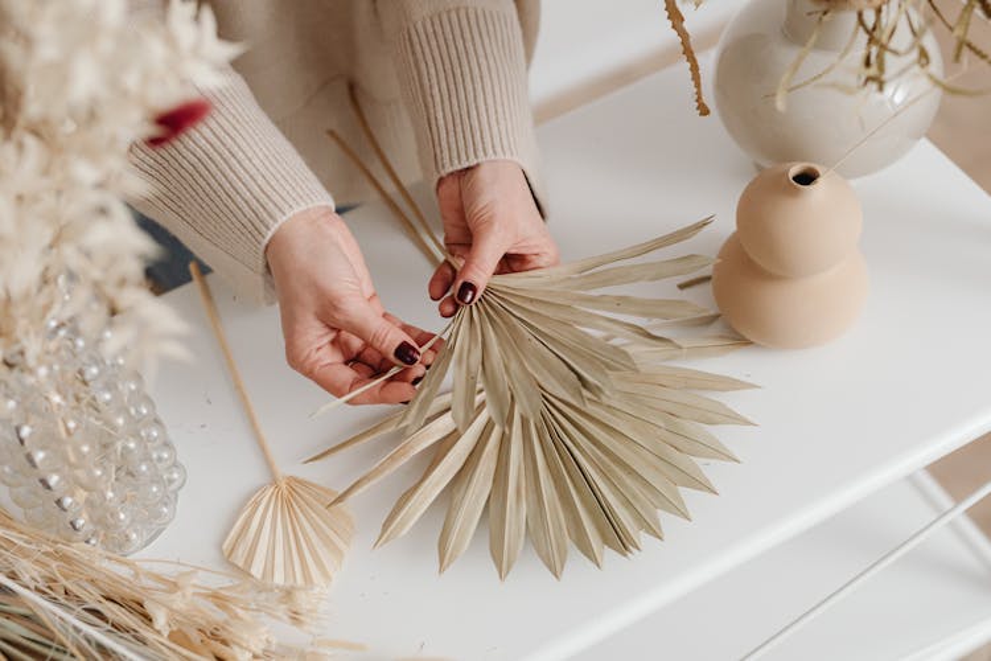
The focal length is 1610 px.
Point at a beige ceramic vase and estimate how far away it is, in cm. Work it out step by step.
Pixel: (793, 259)
Edges: (777, 348), (809, 164)
Size in the image = √((809 − 777)² + (348 − 164)²) = 187 px
Actual size ≈ 13.0 cm
Depth = focal length × actual size ÷ size in the image = 1610 × 13.0 ÷ 187 = 111.9 cm
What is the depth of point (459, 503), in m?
1.11
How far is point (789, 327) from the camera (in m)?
1.15
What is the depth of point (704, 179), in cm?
129.4
